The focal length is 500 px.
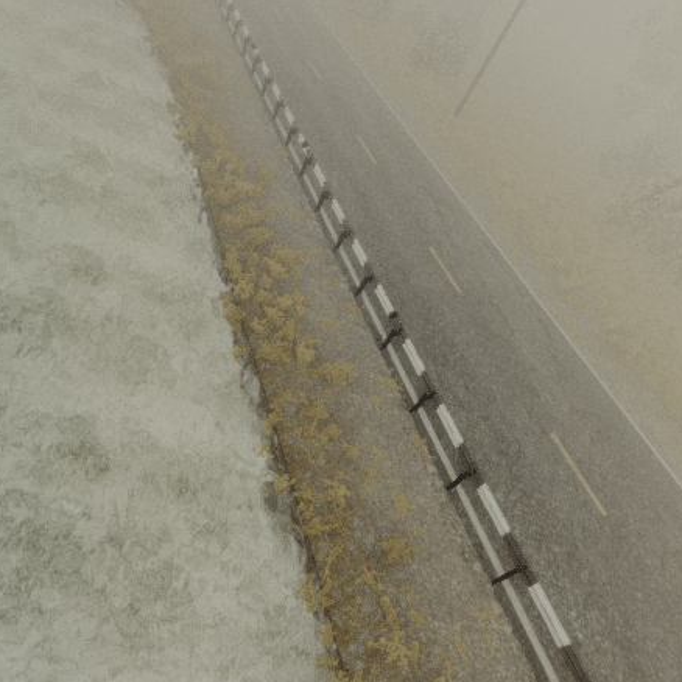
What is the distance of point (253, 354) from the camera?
12257mm

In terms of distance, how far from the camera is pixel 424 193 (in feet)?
66.5

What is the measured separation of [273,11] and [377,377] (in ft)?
86.9

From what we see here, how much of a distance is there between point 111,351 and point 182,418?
236 centimetres

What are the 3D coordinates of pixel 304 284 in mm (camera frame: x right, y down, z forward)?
(-1088, -1670, 14349)

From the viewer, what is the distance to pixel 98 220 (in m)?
13.7

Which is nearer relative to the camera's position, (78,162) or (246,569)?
(246,569)

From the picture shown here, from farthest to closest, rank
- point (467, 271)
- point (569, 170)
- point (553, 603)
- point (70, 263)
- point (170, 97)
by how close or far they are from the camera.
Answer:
1. point (569, 170)
2. point (170, 97)
3. point (467, 271)
4. point (70, 263)
5. point (553, 603)

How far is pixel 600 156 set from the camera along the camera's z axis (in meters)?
30.9

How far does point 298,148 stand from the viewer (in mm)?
19118

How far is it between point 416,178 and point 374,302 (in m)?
8.80

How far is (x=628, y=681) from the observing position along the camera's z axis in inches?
395

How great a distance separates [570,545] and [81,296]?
1276cm

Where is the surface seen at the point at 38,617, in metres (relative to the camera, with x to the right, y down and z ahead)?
(-4.78, 4.34, 7.78)

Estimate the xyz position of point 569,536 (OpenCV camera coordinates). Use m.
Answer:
(5.10, 4.37, 11.70)

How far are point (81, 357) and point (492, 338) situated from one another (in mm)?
11397

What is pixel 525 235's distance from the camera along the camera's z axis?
21051 mm

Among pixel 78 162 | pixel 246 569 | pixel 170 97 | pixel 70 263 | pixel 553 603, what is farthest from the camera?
pixel 170 97

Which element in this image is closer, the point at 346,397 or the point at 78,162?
the point at 346,397

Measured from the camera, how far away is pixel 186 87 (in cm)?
1951

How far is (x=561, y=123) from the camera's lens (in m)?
34.6

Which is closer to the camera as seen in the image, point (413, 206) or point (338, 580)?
point (338, 580)

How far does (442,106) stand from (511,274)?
15.2m
